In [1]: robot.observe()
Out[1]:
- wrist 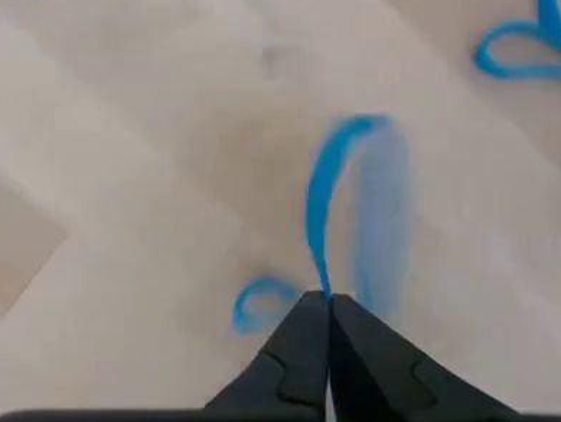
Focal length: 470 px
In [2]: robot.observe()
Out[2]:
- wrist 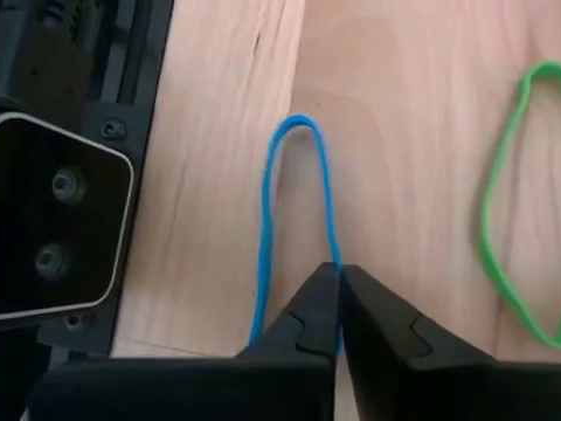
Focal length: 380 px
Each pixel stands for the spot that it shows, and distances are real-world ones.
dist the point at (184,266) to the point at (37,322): 0.038 metres
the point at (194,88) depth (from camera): 0.118 metres
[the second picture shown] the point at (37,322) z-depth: 0.085 metres
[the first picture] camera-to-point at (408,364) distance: 0.070 metres
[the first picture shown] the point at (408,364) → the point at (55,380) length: 0.166 metres
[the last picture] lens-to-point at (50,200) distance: 0.086 metres
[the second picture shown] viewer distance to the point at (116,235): 0.105 metres
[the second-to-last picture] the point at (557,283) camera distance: 0.182 metres
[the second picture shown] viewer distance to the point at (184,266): 0.113 metres
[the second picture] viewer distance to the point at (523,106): 0.097 metres
